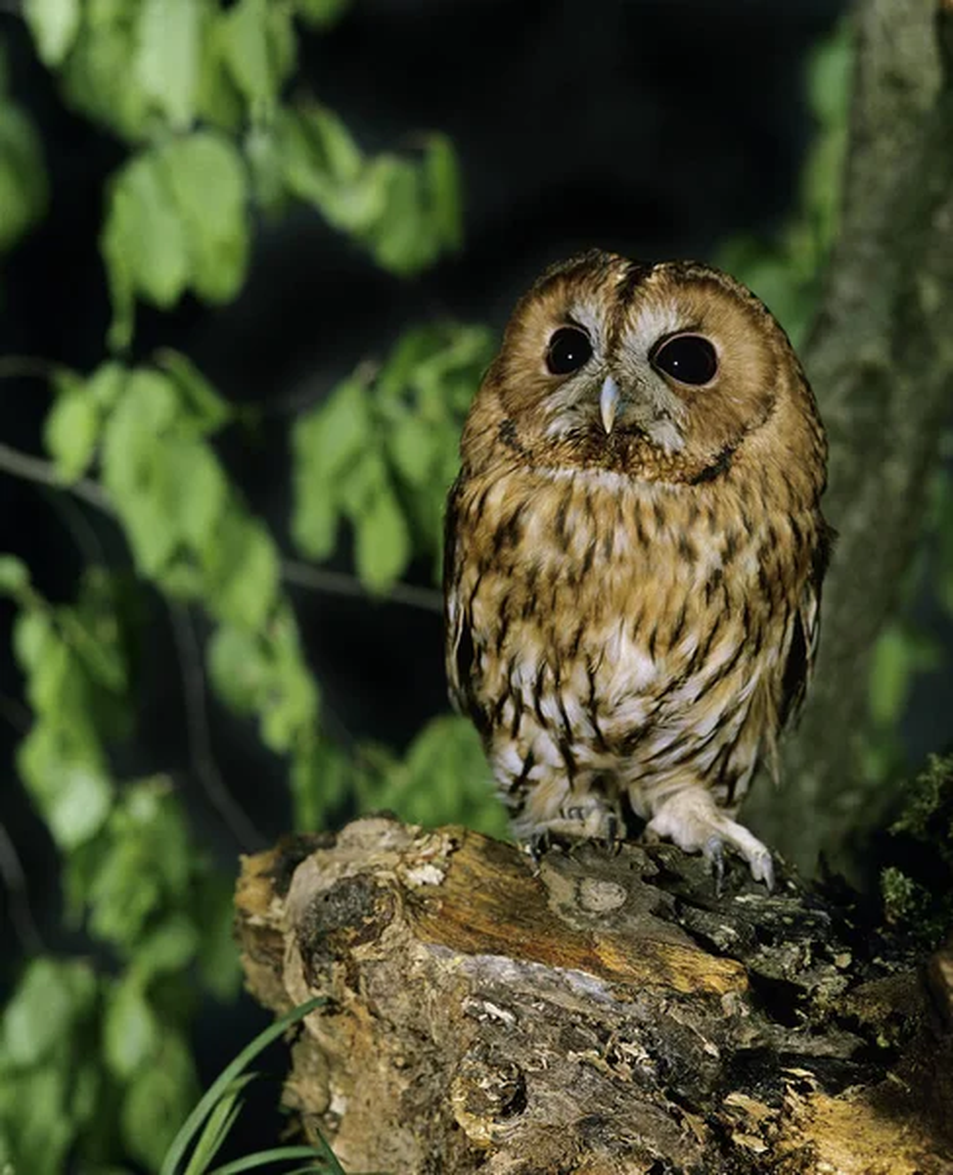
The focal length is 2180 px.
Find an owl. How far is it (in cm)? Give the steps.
Location: (638, 557)
Endpoints: (615, 839), (644, 269)
Apparent size = sqrt((644 - 615)^2 + (839 - 269)^2) = 571 px
Actual size ≈ 26.0 cm
Distance = focal length * actual size / apparent size = 2180 * 26.0 / 571 = 99.3 cm
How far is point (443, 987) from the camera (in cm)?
86.7
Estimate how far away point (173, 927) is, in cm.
134.8
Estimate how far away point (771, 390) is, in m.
0.980
